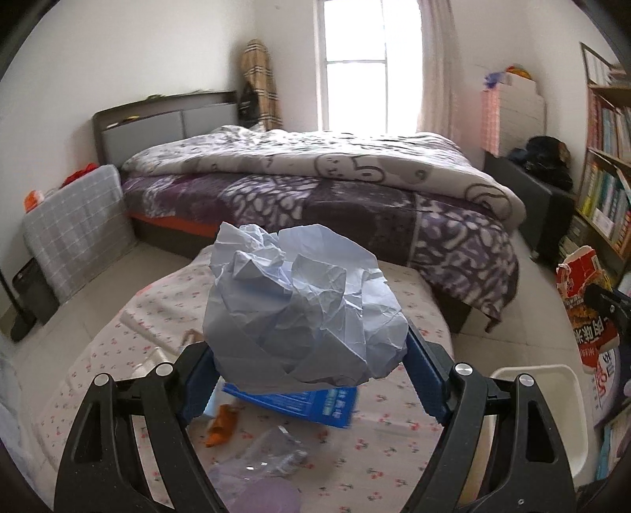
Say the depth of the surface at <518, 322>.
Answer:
Roughly 61.8cm from the viewpoint.
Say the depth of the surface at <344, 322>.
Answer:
Roughly 8.8cm from the viewpoint.
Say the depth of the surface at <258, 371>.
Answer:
Roughly 8.6cm from the viewpoint.
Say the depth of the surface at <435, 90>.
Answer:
Roughly 168.3cm from the viewpoint.
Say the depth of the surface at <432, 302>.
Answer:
Roughly 40.6cm from the viewpoint.
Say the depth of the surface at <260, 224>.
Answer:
Roughly 65.9cm from the viewpoint.
